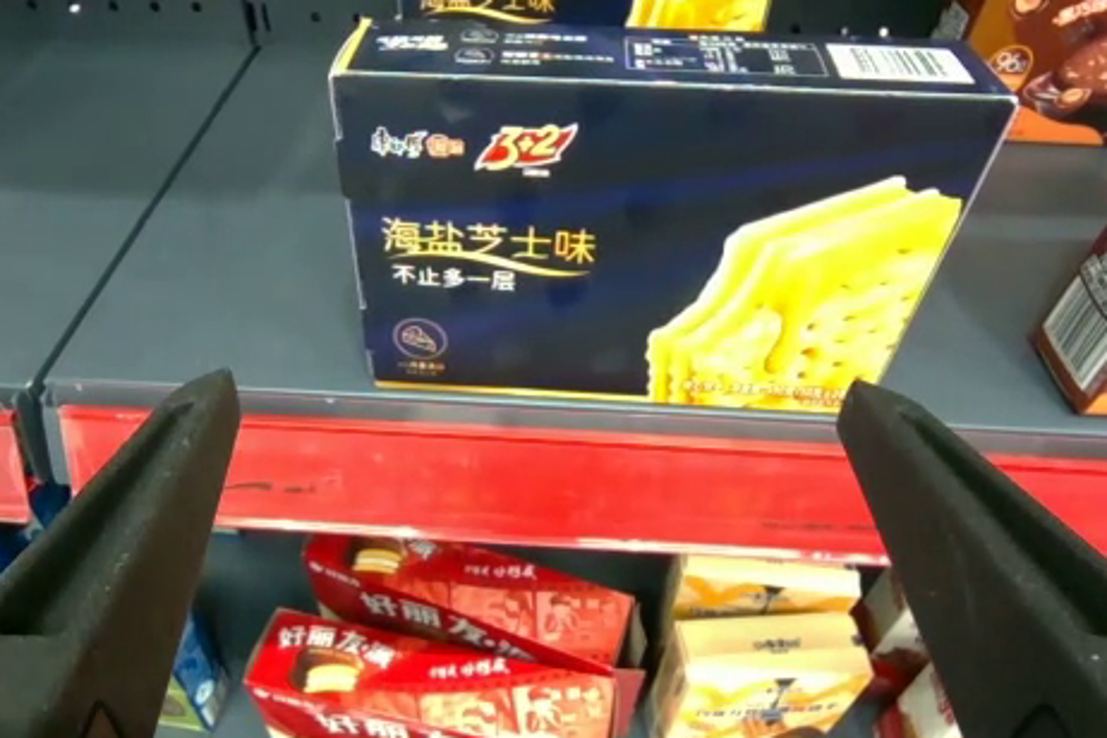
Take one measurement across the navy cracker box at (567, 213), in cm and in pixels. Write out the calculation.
Real size ≈ 15.1 cm
Endpoints: (350, 205), (953, 229)
Size in pixels = √((953 - 350)² + (229 - 205)²) = 603 px
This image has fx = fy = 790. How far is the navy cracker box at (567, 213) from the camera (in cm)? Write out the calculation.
Distance from the camera = focal length · real size / size in pixels = 790 · 15.1 / 603 = 19.8 cm
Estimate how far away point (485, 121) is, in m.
0.183
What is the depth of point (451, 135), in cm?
18.7
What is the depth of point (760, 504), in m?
0.245
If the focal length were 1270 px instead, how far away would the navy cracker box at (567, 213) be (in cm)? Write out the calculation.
Distance from the camera = focal length · real size / size in pixels = 1270 · 15.1 / 603 = 31.8 cm
